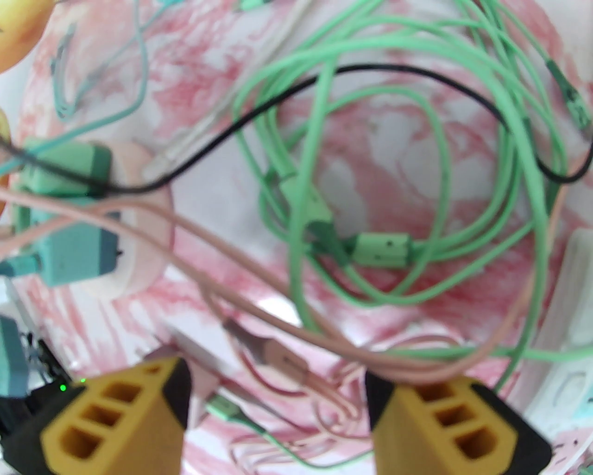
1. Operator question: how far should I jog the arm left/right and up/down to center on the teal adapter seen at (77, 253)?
Adjust 3.9 inches to the left and 0.6 inches up.
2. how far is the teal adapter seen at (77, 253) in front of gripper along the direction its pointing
The teal adapter seen at (77, 253) is 1.8 inches ahead.
